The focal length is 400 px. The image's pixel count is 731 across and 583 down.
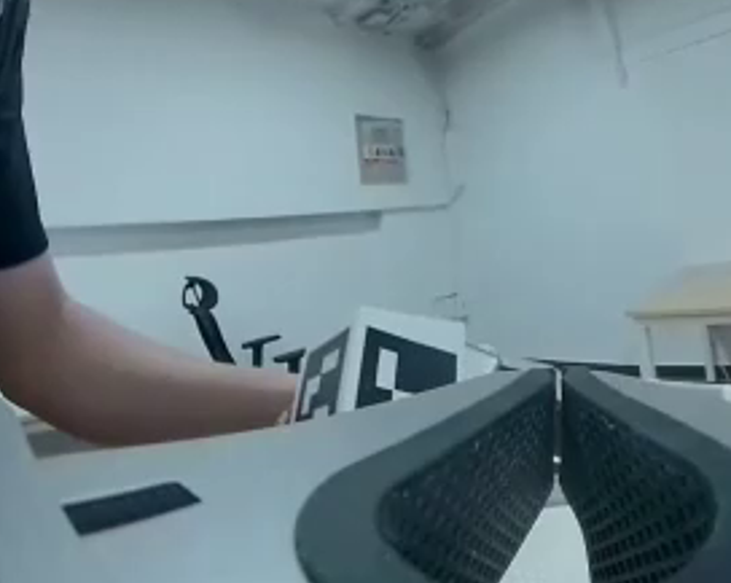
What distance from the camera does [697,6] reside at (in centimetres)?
142.1

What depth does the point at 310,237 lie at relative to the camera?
318.0 cm

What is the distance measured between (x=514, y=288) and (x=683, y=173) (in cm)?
170.0

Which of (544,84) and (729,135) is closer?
(729,135)

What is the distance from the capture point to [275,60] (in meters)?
2.91

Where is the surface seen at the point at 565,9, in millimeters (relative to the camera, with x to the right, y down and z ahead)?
(1307, -2036, 2223)

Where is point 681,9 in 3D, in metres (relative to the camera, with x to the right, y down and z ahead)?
(1.778, -1.668, 1.514)

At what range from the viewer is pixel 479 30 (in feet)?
9.82

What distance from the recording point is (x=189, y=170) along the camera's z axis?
108.29 inches

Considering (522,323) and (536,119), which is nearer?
(536,119)

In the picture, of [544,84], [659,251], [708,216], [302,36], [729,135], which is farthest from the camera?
[302,36]

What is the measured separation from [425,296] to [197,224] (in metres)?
1.86

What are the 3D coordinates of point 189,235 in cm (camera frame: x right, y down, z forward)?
(-114.9, -31.5, 281.8)

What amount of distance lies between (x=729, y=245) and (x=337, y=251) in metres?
2.73

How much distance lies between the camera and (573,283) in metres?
2.74

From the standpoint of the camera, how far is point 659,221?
2043 millimetres

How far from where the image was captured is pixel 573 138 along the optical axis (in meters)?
2.44

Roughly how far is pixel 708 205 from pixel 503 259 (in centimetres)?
175.1

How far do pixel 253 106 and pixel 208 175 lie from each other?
58.5 cm

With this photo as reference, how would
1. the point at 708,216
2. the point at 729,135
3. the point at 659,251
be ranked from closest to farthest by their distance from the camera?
1. the point at 729,135
2. the point at 708,216
3. the point at 659,251

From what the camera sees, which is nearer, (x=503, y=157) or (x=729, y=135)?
(x=729, y=135)

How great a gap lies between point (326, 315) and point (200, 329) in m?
1.16

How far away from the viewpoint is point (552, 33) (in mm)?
2377
